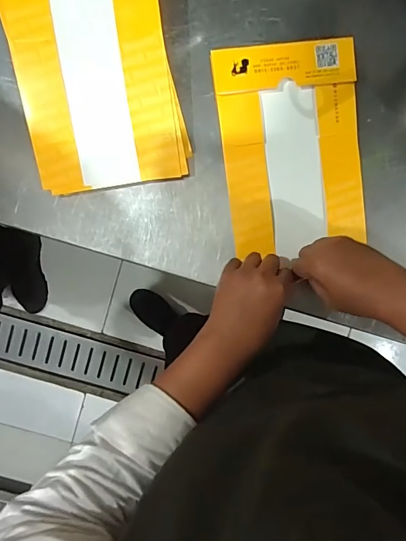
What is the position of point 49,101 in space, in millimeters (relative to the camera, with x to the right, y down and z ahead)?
(-156, -176, 443)

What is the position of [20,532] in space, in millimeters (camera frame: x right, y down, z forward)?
(-123, 180, 278)

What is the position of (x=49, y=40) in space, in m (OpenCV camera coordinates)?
(-0.151, -0.232, 0.432)

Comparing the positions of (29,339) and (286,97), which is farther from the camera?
(29,339)

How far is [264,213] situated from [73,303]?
1.12m

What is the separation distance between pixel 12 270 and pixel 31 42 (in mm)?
1080

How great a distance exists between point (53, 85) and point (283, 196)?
0.878ft

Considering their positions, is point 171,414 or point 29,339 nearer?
point 171,414

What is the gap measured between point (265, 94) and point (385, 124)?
0.477ft

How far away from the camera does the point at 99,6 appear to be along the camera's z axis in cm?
42.4

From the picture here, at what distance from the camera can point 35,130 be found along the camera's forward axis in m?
0.45

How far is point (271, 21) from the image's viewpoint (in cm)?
45.7

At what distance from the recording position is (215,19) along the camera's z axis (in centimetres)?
45.3

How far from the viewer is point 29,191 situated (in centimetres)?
47.9

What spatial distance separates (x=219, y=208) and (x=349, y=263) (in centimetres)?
17.2

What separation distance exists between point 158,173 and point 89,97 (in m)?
0.10

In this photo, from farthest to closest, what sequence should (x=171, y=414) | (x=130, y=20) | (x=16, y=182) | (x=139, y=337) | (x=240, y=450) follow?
1. (x=139, y=337)
2. (x=16, y=182)
3. (x=130, y=20)
4. (x=171, y=414)
5. (x=240, y=450)

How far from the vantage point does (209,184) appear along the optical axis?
1.501 ft

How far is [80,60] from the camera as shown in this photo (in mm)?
433

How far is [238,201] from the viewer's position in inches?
17.66

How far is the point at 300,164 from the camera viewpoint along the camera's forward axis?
17.31 inches

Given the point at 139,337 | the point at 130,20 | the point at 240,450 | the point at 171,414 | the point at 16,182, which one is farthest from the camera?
the point at 139,337

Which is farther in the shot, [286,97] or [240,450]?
[286,97]
